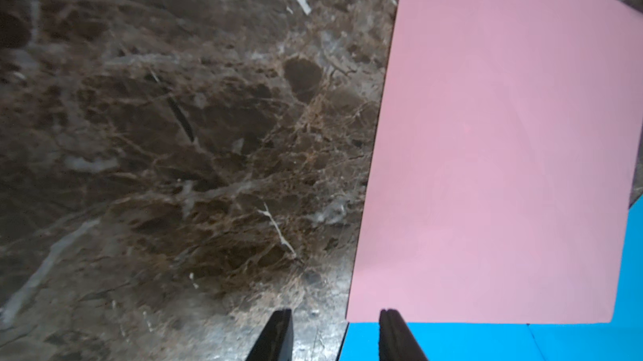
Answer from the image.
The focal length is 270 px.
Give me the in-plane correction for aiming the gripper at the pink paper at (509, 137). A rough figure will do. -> 9 cm right, 4 cm up.
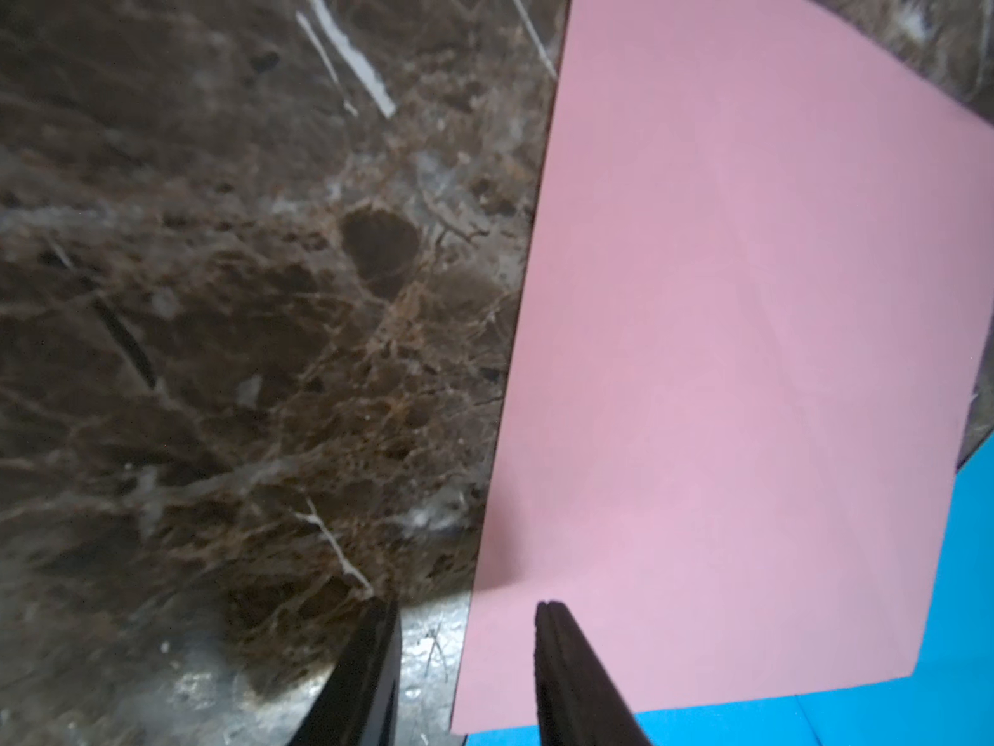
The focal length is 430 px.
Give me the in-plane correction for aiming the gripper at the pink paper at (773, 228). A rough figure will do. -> 8 cm right, 7 cm up.
